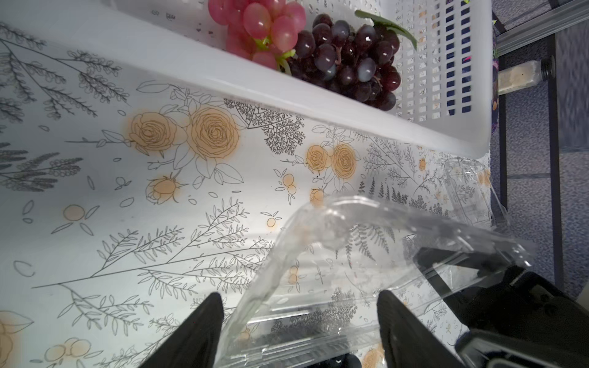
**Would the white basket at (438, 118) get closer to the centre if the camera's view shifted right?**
yes

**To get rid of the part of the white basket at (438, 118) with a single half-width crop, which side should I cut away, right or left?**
right

